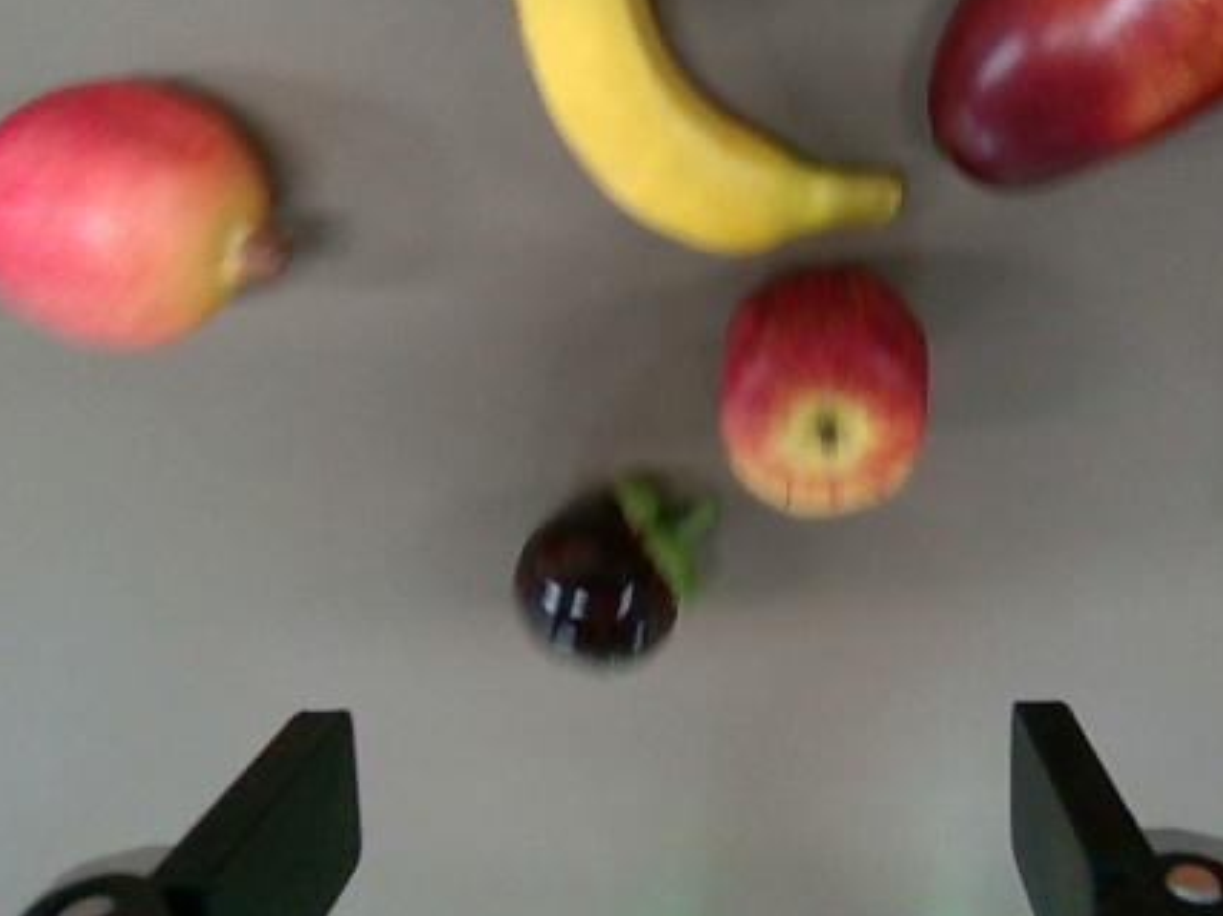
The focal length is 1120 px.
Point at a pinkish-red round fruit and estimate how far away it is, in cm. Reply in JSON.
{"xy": [113, 211], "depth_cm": 30.3}
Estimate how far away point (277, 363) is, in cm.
39.7
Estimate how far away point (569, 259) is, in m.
0.371
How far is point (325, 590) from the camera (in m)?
0.450
